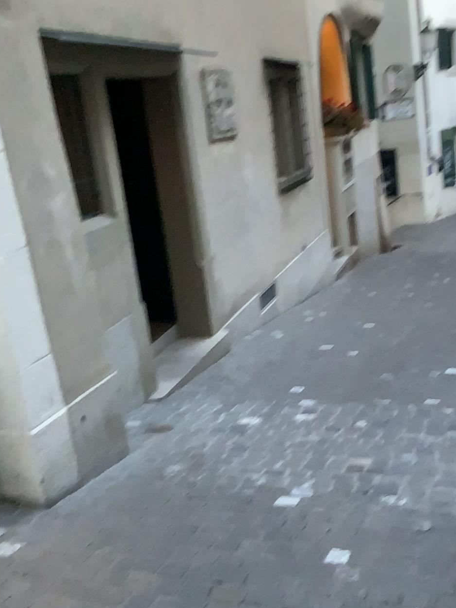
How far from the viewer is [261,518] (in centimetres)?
309

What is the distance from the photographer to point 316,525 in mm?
2991

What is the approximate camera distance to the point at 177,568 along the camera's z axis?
2.71 meters

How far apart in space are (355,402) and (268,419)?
619 mm

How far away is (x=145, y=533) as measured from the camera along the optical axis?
3.02 meters

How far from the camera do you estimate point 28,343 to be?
129 inches

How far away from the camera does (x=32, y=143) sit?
133 inches

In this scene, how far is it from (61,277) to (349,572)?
179 centimetres

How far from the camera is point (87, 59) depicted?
4747 mm

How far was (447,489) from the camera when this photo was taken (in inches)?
128

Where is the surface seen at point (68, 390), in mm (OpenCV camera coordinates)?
(-715, 391, 3520)

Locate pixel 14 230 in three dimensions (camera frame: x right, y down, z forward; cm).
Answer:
(-88, -30, 322)

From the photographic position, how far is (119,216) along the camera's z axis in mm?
4993

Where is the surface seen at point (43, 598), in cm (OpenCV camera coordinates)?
(-60, 96, 257)
